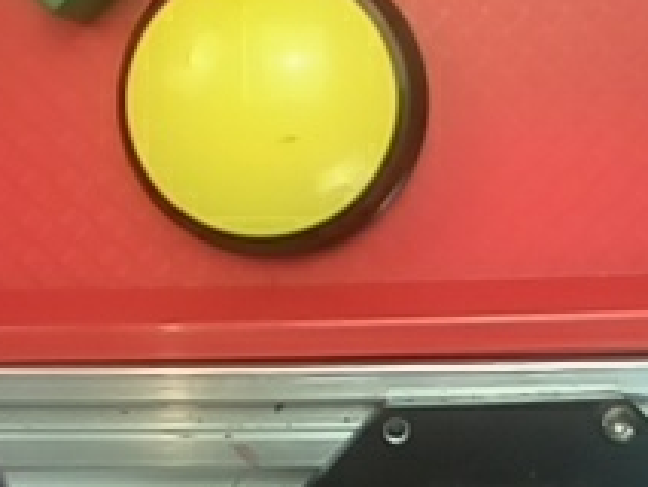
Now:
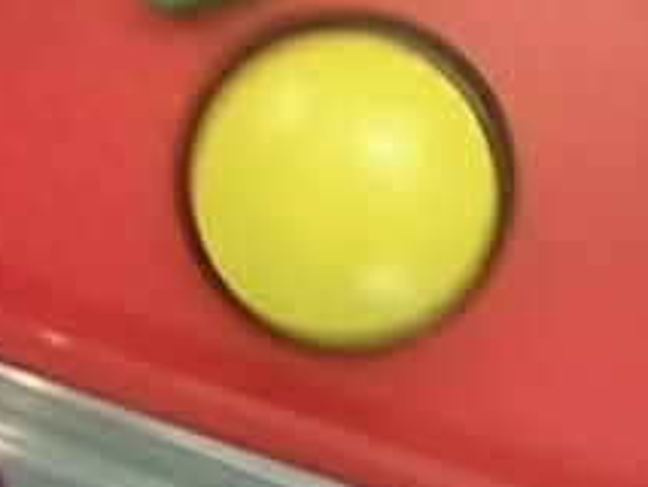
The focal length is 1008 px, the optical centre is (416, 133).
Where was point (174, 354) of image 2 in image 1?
[185, 308]
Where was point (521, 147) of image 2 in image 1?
[408, 12]
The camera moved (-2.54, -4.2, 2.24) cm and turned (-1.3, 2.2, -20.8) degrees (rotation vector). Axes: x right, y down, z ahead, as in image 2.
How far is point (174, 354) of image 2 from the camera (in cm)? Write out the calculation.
Same point in image 1: (185, 308)
Lens distortion: small
Corrected for the turn = (185, 308) rotated by (1.3, -2.2, 20.8) degrees = (102, 186)
Disparity in y = 186 − 354 = -168 px
Pixels from centre = 186 − 133 = 53 px
Depth = (focal length × move down − pixels from centre × move ahead) / disparity = (1008 × (-4.2) − 53 × 2.24) / (-168) = (-4233.6 − 118.72) / (-168) = -4352.32 / (-168) = 25.9 cm
